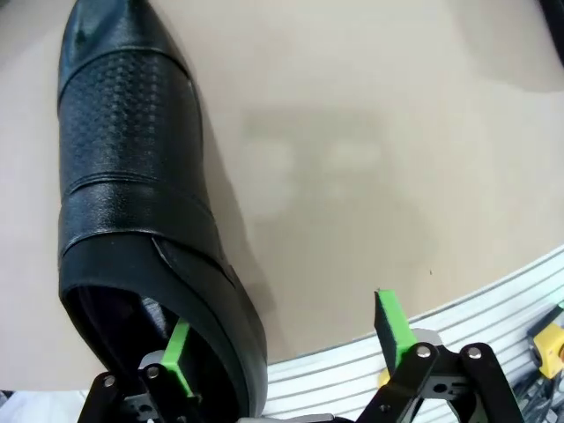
> What depth does the camera see the point at (83,111) at? No need to be exact. Tell me briefly.
Looks like 125 mm.
> Has the point at (18,278) got more than 90 mm of space between it and the camera? Yes or no?
Yes
> For the point at (181,110) and the point at (377,176), which is farther from the camera? Tell me briefly.
It's the point at (377,176).
> Camera-to-point at (268,192) range? No need to be exact. Tell me briefly.
187 mm from the camera.
> Out of the point at (289,40) and the point at (351,244), which one is the farther away? Tell me briefly.
The point at (351,244).
> distance the point at (83,111) and the point at (289,40)
No need to be exact. Tell me briefly.
That's roughly 119 mm.
